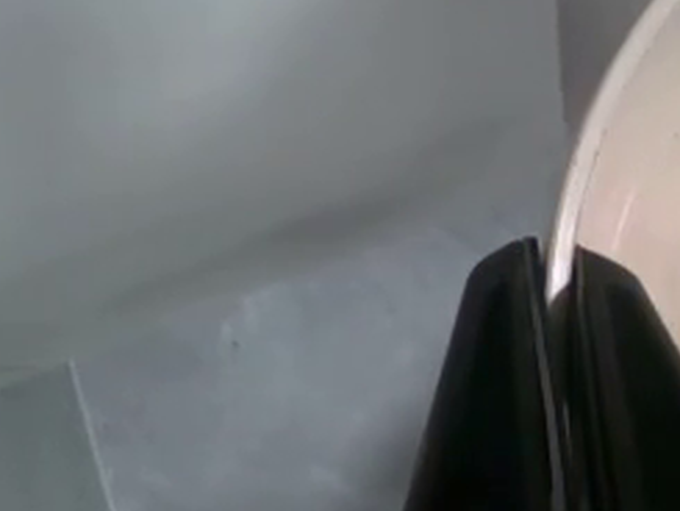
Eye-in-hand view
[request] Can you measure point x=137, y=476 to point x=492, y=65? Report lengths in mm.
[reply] A straight line from point x=137, y=476 to point x=492, y=65 would be 489 mm long.
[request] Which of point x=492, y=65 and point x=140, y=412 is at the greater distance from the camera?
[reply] Between point x=492, y=65 and point x=140, y=412, the greater distance from the camera belongs to point x=140, y=412.
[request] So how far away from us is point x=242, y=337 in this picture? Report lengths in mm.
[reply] Point x=242, y=337 appears at a camera distance of 742 mm.
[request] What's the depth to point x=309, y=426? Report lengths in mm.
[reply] The range from the camera to point x=309, y=426 is 719 mm.
